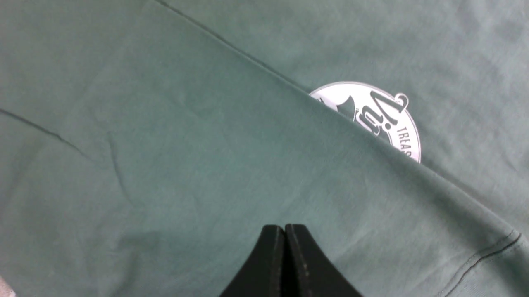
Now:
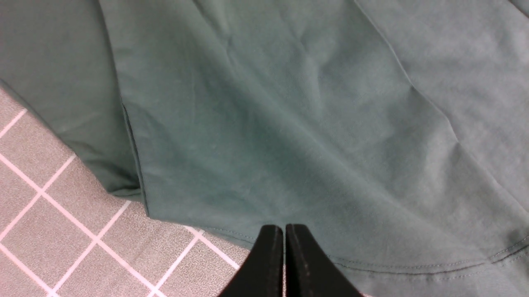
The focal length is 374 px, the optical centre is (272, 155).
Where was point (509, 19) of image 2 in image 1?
out of view
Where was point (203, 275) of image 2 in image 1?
out of view
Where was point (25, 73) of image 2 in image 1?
out of view
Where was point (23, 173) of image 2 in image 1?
out of view
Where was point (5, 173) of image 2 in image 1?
out of view
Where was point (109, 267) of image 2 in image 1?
out of view
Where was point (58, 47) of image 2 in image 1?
out of view
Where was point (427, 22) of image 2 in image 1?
out of view
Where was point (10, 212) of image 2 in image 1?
out of view
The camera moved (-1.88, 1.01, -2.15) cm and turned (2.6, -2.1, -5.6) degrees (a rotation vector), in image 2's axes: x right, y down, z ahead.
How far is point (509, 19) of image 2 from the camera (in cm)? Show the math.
Match in image 1: out of view, so can't triangulate
Depth: about 25.5 cm
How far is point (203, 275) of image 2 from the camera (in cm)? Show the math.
Match in image 1: out of view, so can't triangulate
Depth: about 22.6 cm
